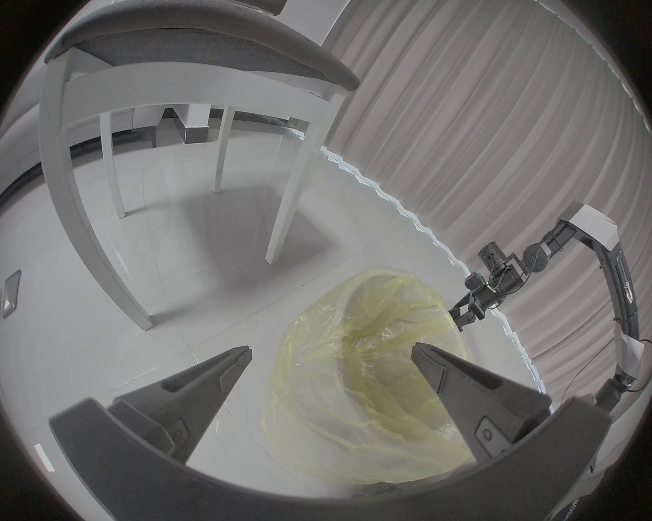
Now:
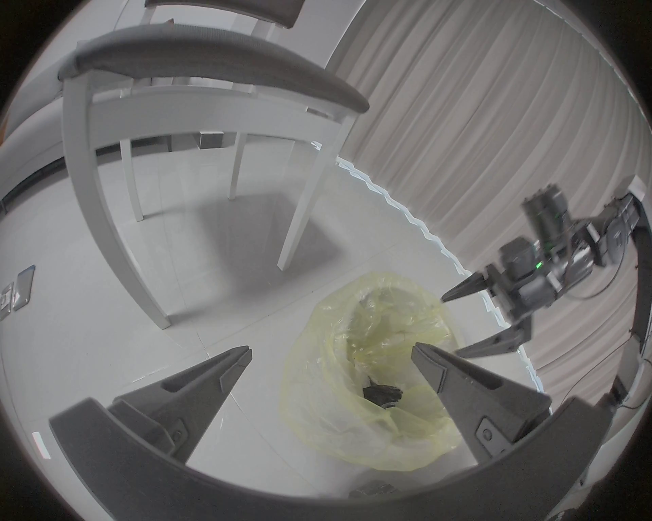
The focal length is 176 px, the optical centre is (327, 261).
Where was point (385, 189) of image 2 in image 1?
[375, 181]
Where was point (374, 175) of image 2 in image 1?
[363, 168]
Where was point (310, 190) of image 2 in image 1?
[298, 176]
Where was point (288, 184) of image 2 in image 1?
[276, 177]
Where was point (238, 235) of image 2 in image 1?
[224, 229]
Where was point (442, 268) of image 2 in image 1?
[435, 259]
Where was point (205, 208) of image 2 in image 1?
[190, 202]
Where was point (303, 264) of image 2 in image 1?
[293, 257]
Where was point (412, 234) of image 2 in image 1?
[403, 226]
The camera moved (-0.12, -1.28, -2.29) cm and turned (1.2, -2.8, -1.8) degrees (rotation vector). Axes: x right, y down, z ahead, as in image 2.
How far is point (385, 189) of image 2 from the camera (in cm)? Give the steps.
In image 1: (375, 181)
Lens distortion: small
Corrected for the turn = (375, 181) rotated by (-1.2, 2.8, 1.8) degrees = (386, 186)
Disparity in y = 186 - 189 = -3 px, too small to triangulate
Depth by eye ≈ 141.3 cm
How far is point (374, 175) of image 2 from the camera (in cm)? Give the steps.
In image 1: (363, 168)
Lens distortion: too large to triangulate
Depth by eye ≈ 141.7 cm
